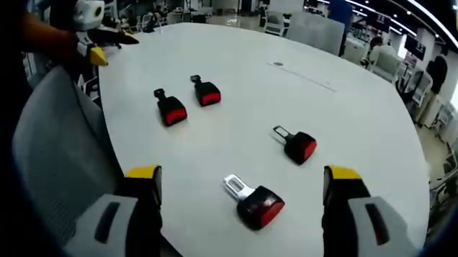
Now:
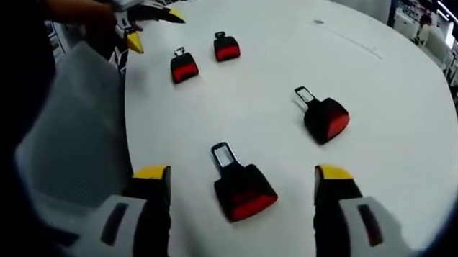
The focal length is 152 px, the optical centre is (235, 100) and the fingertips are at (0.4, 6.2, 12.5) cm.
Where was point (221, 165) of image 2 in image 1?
[236, 191]
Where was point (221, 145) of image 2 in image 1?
[230, 177]
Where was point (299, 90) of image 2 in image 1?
[276, 128]
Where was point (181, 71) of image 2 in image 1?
[172, 116]
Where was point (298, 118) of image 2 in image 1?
[279, 149]
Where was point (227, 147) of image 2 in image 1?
[236, 177]
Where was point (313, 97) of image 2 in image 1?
[288, 132]
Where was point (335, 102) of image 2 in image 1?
[305, 134]
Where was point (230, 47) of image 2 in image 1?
[213, 94]
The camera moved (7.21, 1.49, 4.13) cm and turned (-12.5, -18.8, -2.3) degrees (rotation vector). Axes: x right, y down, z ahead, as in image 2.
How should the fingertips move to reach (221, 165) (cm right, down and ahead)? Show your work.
Same point in image 1: (236, 191)
Lens distortion: noticeable, but triangulation still works here
With the camera's turn undone = (236, 191) rotated by (12.5, 18.8, 2.3) degrees = (282, 155)
Disparity in x = 282 - 221 = 61 px
Pixels from centre = 282 - 235 = 47 px
Depth = (focal length × move right - pixels from centre × move ahead) / disparity = (152 × 7.21 - 47 × 4.13) / 61 = (1095.92 - 194.11) / 61 = 901.81 / 61 = 14.8 cm
Right of the camera ≈ -1.5 cm
Down from the camera ≈ 6.9 cm
From the fingertips = (right, down, depth) - fingertips = (-1.5, 6.9, 14.8) - (0.4, 6.2, 12.5) = (-1.9, 0.7, 2.3) cm
Between the fingers? no
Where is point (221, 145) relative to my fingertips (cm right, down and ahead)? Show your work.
Same point in image 1: (230, 177)
Lens distortion: small
With the camera's turn undone = (230, 177) rotated by (12.5, 18.8, 2.3) degrees = (277, 142)
Disparity in x = 277 - 221 = 56 px
Pixels from centre = 277 - 235 = 42 px
Depth = (focal length × move right - pixels from centre × move ahead) / disparity = (152 × 7.21 - 42 × 4.13) / 56 = (1095.92 - 173.46) / 56 = 922.46 / 56 = 16.5 cm
Right of the camera ≈ -1.6 cm
Down from the camera ≈ 5.1 cm
From the fingertips = (right, down, depth) - fingertips = (-1.6, 5.1, 16.5) - (0.4, 6.2, 12.5) = (-2.0, -1.1, 4.0) cm
Between the fingers? no
